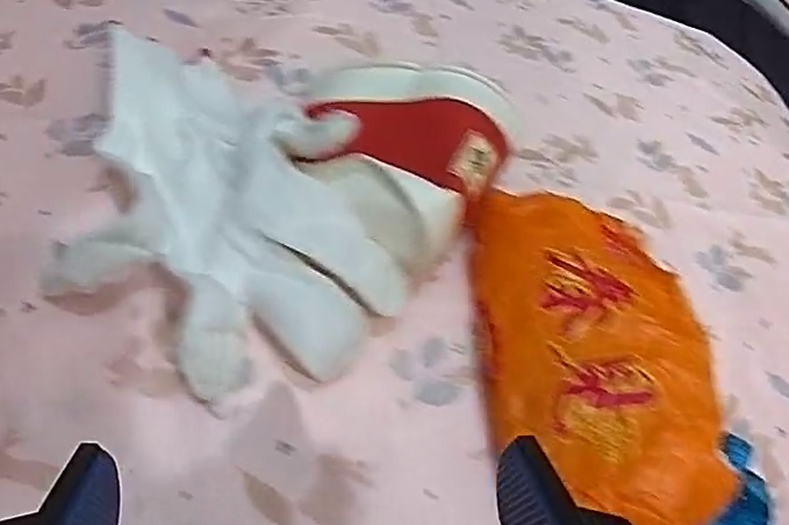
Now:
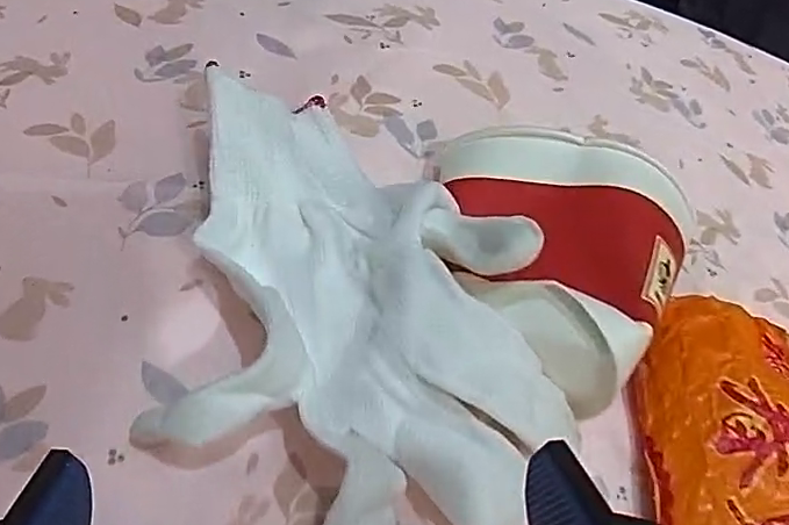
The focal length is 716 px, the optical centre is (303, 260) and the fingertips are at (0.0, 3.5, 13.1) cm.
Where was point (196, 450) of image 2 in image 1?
[88, 297]
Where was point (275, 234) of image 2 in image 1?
[157, 141]
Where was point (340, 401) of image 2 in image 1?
[202, 260]
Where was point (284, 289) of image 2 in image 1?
[159, 178]
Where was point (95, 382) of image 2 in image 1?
[17, 257]
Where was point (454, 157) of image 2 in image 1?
[317, 89]
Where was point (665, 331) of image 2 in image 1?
[497, 217]
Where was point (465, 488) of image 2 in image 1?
[298, 320]
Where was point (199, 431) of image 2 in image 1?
[87, 277]
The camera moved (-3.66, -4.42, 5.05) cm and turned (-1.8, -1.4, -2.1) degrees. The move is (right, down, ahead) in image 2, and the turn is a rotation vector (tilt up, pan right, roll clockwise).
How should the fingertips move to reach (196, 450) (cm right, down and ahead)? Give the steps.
Same point in image 1: (88, 297)
Lens distortion: small
Corrected for the turn = (88, 297) rotated by (1.8, 1.4, 2.1) degrees = (106, 267)
Shift in y = 267 - 450 = -183 px
Pixels from centre = 267 - 260 = 7 px
Depth = (focal length × move down - pixels from centre × move ahead) / shift = (716 × (-4.42) - 7 × 5.05) / (-183) = (-3164.72 - 35.35) / (-183) = -3200.07 / (-183) = 17.5 cm
Right of the camera ≈ -2.7 cm
Down from the camera ≈ 4.8 cm
Offset = (right, down, depth) - fingertips = (-2.7, 4.8, 17.5) - (0.0, 3.5, 13.1) = (-2.7, 1.3, 4.4) cm
Between the fingers? no
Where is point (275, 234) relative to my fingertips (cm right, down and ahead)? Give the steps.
Same point in image 1: (157, 141)
Lens distortion: small
Corrected for the turn = (157, 141) rotated by (1.8, 1.4, 2.1) degrees = (179, 113)
Shift in y = 113 - 234 = -121 px
Pixels from centre = 113 - 260 = -147 px
Depth = (focal length × move down - pixels from centre × move ahead) / shift = (716 × (-4.42) - (-147) × 5.05) / (-121) = (-3164.72 - (-742.35)) / (-121) = -2422.37 / (-121) = 20.0 cm
Right of the camera = (x - centre x) × depth / focal length = (275 - 303) × 20.0 / 716 = -0.8 cm
Down from the camera = (y - centre y) × depth / focal length = (234 - 260) × 20.0 / 716 = -0.7 cm
Offset = (right, down, depth) - fingertips = (-0.8, -0.7, 20.0) - (0.0, 3.5, 13.1) = (-0.8, -4.2, 6.9) cm
Between the fingers? no
